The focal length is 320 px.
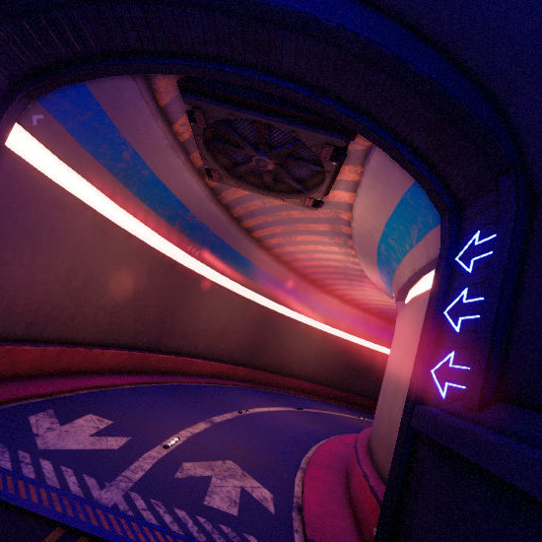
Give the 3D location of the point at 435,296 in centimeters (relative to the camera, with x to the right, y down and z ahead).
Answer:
(408, 65, 812)

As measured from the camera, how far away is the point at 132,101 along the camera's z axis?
434 inches

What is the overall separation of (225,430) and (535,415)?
40.6ft

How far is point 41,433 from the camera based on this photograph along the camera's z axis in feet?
27.9

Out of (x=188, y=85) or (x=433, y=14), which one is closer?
(x=433, y=14)

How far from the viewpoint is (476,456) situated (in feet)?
15.0

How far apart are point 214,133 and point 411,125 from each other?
754cm

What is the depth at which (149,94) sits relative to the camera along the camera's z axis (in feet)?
36.6

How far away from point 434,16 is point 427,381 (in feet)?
25.2

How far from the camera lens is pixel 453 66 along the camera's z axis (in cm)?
690

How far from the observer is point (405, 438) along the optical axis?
7.29 metres

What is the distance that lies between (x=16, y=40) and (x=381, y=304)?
3460 cm

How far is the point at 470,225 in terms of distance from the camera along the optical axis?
8.00 metres

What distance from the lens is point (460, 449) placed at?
4893 millimetres

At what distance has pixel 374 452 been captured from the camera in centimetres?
1174

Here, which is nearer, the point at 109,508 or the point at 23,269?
the point at 109,508

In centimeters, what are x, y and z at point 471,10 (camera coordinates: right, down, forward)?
(359, -468, 610)

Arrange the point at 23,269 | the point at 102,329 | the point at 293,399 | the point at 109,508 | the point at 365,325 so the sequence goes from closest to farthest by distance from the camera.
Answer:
the point at 109,508 < the point at 23,269 < the point at 102,329 < the point at 293,399 < the point at 365,325

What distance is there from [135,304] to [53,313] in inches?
214

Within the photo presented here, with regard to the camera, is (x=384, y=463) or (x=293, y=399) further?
(x=293, y=399)

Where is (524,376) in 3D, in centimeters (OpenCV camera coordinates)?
(398, 168, 513)

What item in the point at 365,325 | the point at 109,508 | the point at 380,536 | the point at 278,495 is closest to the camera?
the point at 109,508

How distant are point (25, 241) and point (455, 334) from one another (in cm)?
1406
